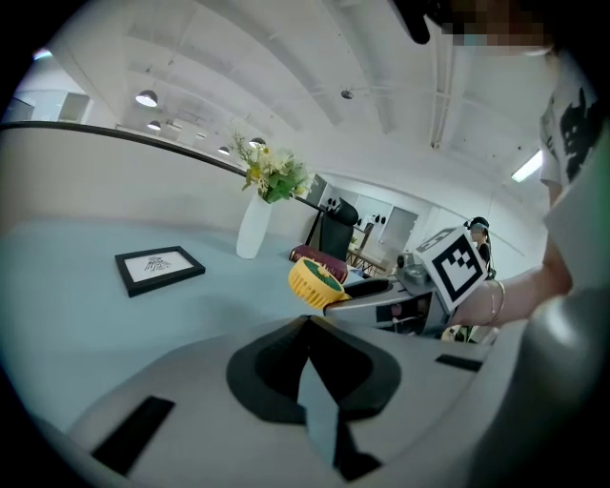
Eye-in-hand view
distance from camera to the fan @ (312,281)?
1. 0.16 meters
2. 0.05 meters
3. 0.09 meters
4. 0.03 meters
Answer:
1. 0.16 meters
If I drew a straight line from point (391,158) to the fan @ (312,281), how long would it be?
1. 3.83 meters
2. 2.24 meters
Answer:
1. 3.83 meters
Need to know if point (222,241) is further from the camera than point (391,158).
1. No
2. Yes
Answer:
1. No
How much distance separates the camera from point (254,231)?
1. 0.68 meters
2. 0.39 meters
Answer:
2. 0.39 meters
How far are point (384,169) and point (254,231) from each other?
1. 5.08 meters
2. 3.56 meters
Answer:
2. 3.56 meters
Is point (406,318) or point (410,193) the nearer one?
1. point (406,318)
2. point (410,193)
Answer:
1. point (406,318)
